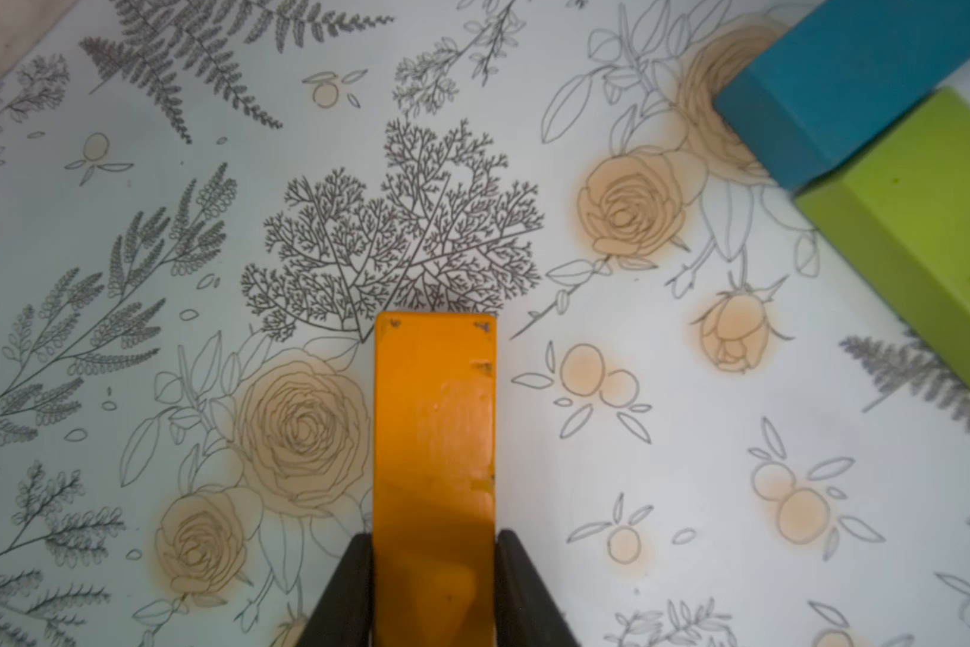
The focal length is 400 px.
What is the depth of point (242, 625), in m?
0.110
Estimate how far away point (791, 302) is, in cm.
10.1
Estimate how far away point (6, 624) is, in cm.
11.7
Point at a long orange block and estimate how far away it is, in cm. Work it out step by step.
Position in the image: (436, 431)
Edges: (373, 497), (495, 498)
Size in pixels = √((495 - 373)² + (498 - 497)²) = 122 px
Actual size ≈ 2.7 cm
Distance from the camera = focal length · actual size / size in pixels = 400 · 2.7 / 122 = 8.9 cm
